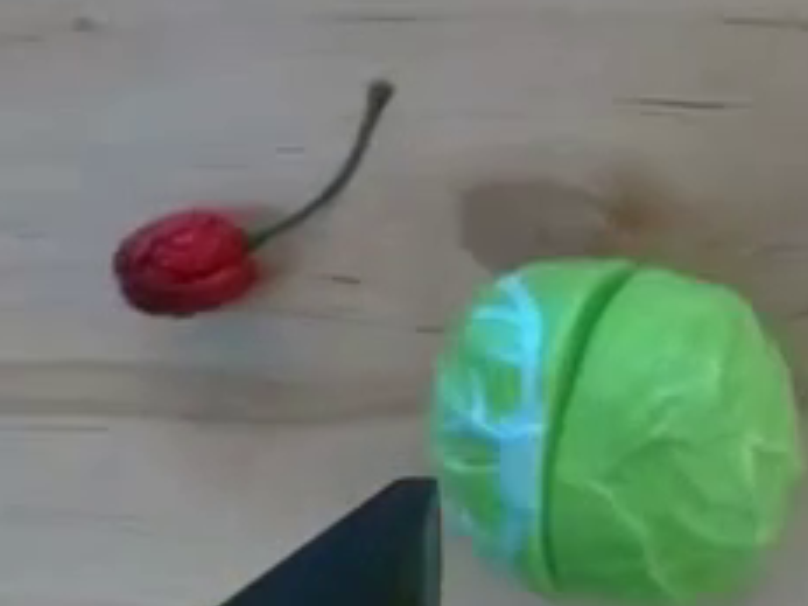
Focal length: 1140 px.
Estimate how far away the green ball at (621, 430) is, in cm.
15.5
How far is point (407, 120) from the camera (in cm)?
19.0
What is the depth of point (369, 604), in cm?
7.7
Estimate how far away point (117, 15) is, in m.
0.196
